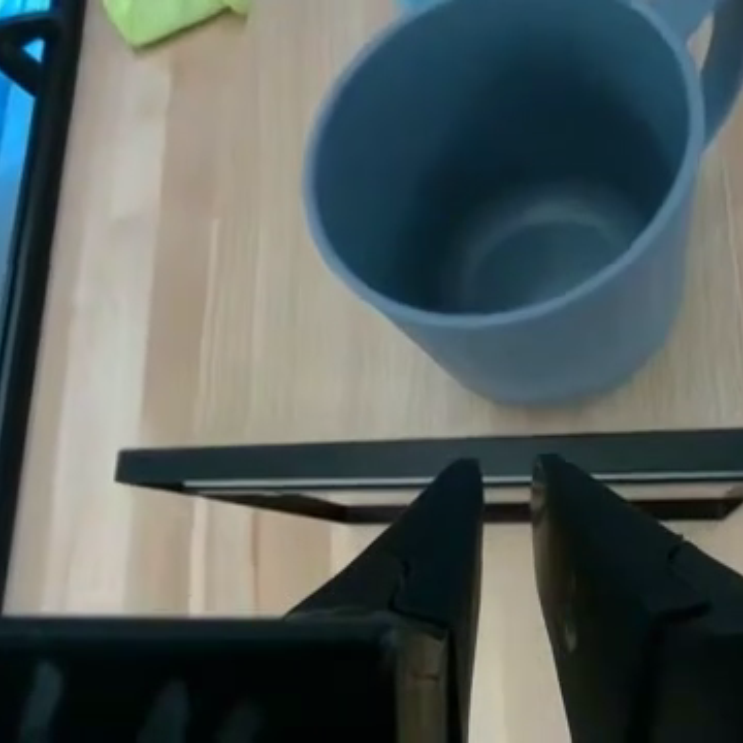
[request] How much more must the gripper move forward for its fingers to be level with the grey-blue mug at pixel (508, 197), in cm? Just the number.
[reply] 13.5
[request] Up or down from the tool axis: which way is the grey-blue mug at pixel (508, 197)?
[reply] up
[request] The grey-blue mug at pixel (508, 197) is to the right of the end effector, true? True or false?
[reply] true
